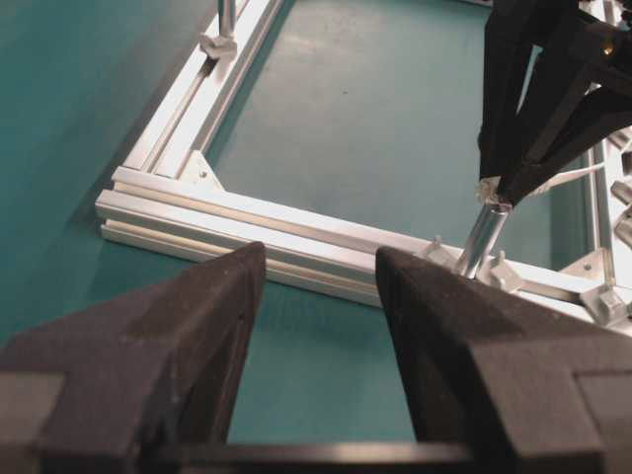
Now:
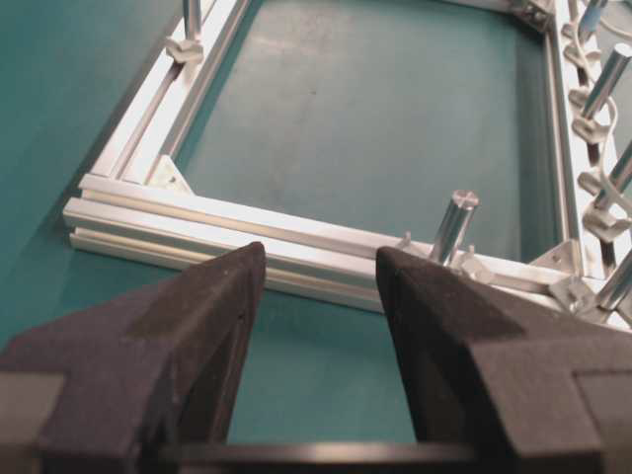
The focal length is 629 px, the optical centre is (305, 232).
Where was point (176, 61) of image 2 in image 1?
[209, 57]
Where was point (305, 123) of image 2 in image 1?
[336, 123]
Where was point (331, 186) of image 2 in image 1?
[360, 186]
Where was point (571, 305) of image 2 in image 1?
[602, 315]
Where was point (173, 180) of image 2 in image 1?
[204, 175]
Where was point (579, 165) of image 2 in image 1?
[612, 173]
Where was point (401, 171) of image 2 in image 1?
[431, 174]
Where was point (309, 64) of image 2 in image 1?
[341, 64]
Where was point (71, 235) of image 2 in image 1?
[102, 226]
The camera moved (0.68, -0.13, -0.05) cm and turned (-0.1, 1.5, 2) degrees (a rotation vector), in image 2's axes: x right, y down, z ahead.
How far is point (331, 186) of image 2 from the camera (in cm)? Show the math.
Match in image 1: (360, 186)
Lens distortion: small
With the camera's turn undone = (360, 186) rotated by (0.1, -1.5, -2) degrees = (342, 183)
Parallax in x = 342 - 331 = 11 px
Pixels from centre = 342 - 305 = 37 px
Depth = (focal length * move right - pixels from centre * move ahead) / parallax = (629 * 0.68 - 37 * (-0.05)) / 11 = (427.72 - (-1.85)) / 11 = 429.57 / 11 = 39.1 cm
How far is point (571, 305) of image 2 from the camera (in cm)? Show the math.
Match in image 1: (602, 315)
Lens distortion: small
With the camera's turn undone = (602, 315) rotated by (0.1, -1.5, -2) degrees = (585, 303)
Parallax in x = 585 - 571 = 14 px
Pixels from centre = 585 - 305 = 280 px
Depth = (focal length * move right - pixels from centre * move ahead) / parallax = (629 * 0.68 - 280 * (-0.05)) / 14 = (427.72 - (-14)) / 14 = 441.72 / 14 = 31.6 cm
